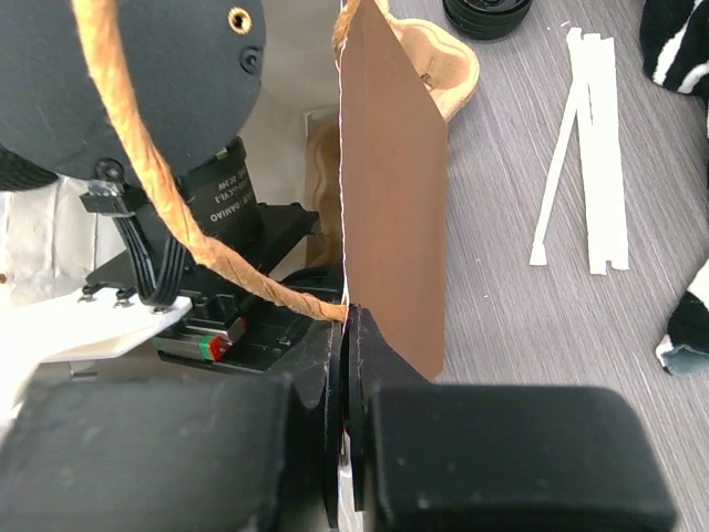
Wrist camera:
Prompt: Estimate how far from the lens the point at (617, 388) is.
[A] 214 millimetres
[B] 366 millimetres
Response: B

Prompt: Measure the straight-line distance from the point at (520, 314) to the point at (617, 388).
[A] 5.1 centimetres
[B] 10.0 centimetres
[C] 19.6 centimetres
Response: B

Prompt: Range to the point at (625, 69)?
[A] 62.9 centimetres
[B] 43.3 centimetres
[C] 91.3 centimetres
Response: B

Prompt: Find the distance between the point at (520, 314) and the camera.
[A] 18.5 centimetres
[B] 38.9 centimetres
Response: B

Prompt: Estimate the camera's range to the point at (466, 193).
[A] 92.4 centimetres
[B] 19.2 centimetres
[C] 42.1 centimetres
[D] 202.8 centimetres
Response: C

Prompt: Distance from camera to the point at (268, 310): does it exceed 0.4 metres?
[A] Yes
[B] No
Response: B

